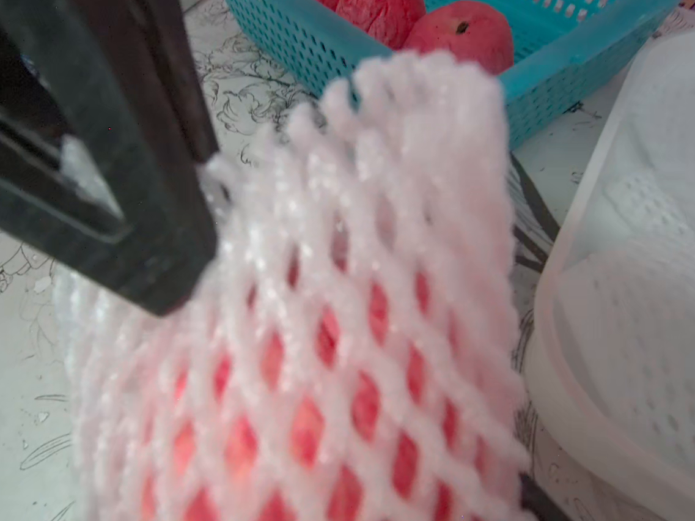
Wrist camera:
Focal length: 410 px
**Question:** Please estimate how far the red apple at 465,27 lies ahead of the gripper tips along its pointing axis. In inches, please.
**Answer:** 8.6 inches

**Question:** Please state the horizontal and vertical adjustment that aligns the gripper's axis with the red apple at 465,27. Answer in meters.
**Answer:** 0.084 meters to the right; 0.088 meters up

